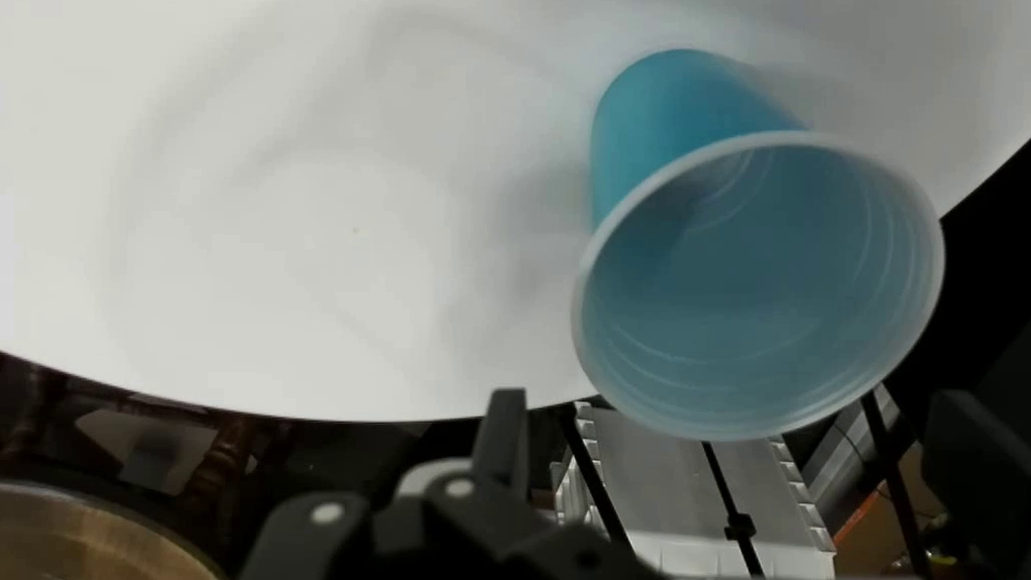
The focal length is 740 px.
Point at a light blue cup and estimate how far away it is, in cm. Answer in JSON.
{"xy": [756, 290], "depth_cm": 25.1}
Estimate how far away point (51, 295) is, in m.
0.30
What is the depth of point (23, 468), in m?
0.57
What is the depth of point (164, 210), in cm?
28.2
